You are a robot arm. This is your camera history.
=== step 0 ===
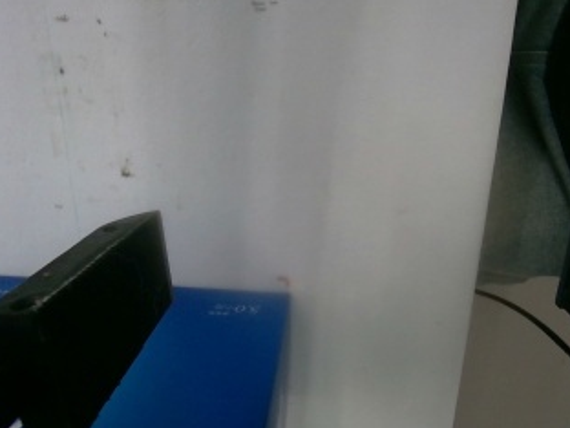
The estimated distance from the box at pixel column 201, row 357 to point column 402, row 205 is 6.5 in.
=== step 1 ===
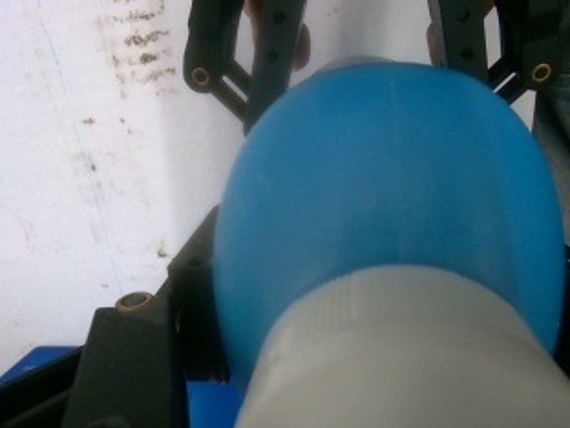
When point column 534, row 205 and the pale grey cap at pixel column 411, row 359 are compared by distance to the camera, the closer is the pale grey cap at pixel column 411, row 359.
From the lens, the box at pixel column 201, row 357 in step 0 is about 9.2 in away.
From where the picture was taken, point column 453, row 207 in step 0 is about 10.8 in away.
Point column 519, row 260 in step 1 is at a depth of 2.9 in.
